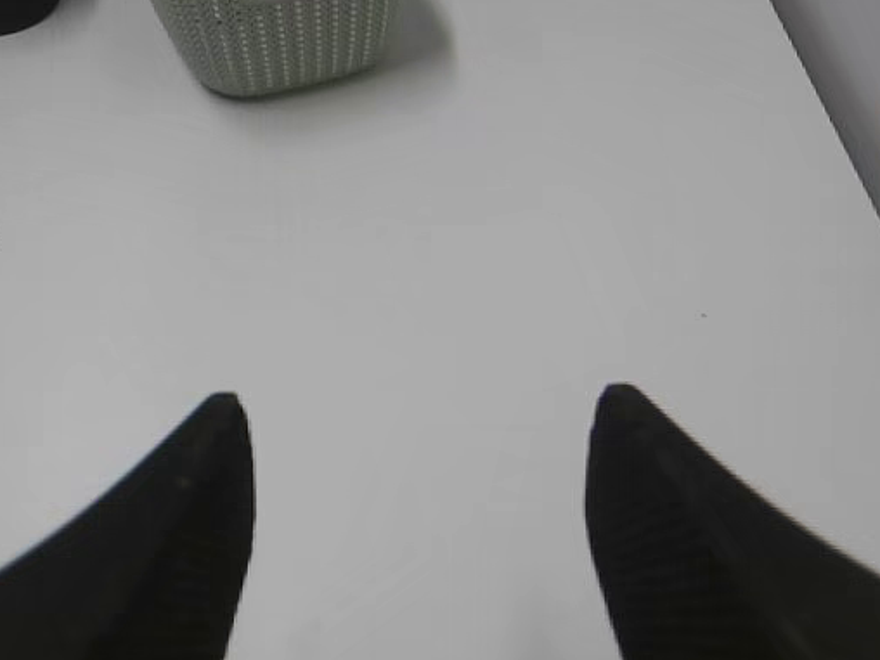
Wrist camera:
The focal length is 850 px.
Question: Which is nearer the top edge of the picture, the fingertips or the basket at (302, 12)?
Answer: The basket at (302, 12)

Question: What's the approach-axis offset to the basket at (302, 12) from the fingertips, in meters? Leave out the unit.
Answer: 0.365

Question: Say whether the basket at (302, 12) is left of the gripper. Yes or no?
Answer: Yes

